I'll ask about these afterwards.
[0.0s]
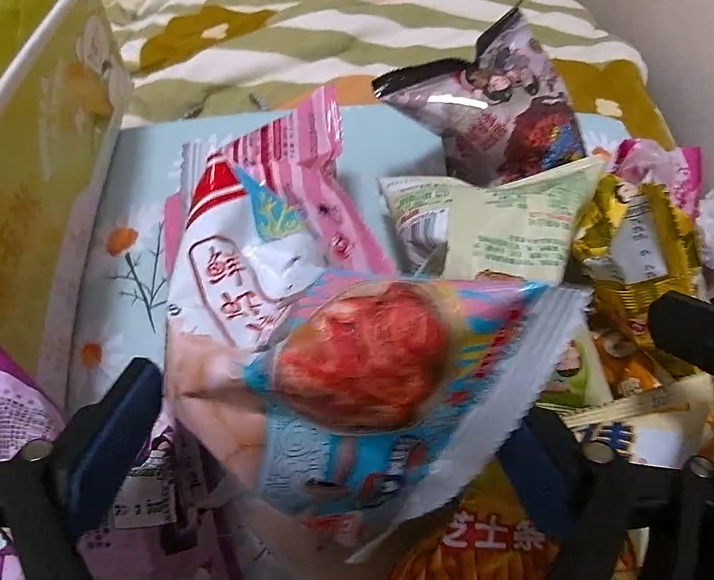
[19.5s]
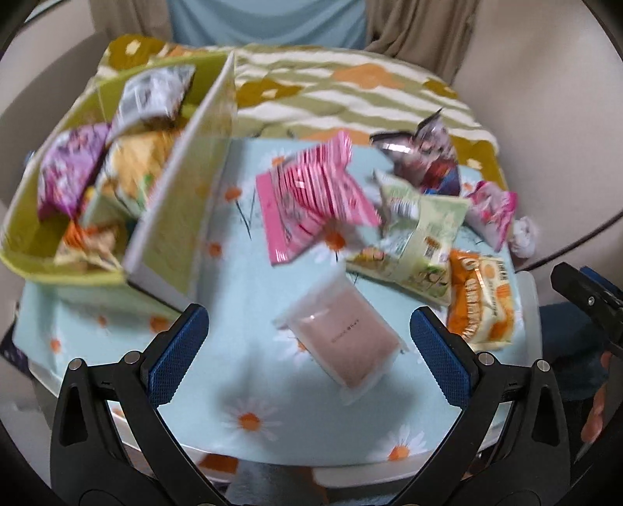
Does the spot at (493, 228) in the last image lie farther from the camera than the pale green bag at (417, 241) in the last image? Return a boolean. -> true
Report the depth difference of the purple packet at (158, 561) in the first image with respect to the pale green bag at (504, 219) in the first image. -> -4.6 centimetres
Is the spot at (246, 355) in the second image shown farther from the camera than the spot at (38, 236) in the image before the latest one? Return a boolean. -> true
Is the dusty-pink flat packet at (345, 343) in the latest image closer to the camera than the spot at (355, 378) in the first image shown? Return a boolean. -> false
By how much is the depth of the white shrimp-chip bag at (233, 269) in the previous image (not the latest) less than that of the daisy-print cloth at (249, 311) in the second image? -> 10.5 centimetres
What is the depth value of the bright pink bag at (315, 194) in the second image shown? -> 20.6 centimetres
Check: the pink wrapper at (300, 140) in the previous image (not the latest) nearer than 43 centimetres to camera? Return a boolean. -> true
